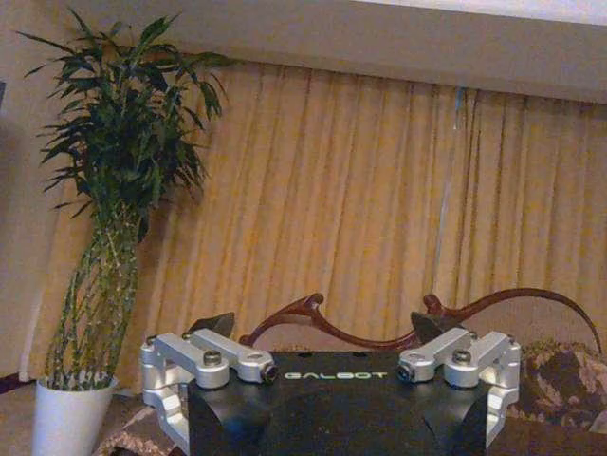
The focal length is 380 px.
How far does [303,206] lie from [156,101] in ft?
3.530

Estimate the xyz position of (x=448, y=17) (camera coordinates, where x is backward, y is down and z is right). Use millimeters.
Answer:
(-1729, -1003, 668)

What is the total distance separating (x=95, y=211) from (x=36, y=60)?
1.104 metres

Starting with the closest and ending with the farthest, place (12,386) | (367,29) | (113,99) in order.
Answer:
(113,99) → (367,29) → (12,386)

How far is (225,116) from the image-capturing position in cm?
247.1

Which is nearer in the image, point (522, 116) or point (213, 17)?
point (213, 17)

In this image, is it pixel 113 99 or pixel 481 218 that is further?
pixel 481 218

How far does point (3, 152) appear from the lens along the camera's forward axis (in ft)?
6.661

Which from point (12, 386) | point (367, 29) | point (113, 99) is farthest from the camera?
point (12, 386)

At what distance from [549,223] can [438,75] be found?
1.170m

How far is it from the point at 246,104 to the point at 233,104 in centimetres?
8.5

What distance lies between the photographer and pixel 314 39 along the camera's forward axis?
6.843 feet

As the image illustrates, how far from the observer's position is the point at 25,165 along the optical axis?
216.5cm

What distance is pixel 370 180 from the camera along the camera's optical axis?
7.923ft

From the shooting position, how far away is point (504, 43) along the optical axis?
1.862m

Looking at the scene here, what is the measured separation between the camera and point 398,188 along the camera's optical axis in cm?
239.5

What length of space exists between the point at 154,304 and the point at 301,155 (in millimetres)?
1348

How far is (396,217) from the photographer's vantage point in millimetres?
2381

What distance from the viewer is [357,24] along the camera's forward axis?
189.0cm

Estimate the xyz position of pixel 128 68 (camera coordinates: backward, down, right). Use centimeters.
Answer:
(-175.9, -77.6, -84.0)

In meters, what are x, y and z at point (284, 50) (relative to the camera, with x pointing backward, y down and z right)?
(-2.246, -1.096, -0.128)

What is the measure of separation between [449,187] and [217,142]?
60.78 inches

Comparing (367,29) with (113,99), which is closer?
(113,99)
